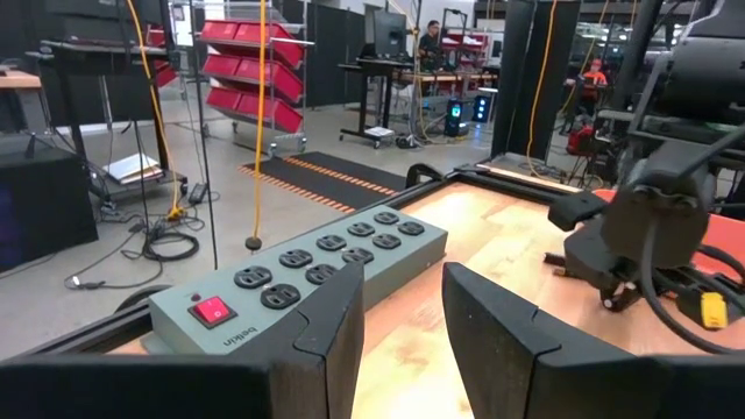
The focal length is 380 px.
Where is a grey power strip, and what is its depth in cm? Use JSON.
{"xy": [213, 312], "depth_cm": 29.3}
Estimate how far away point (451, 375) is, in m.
0.310
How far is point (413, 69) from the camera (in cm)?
387.6
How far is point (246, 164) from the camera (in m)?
3.459
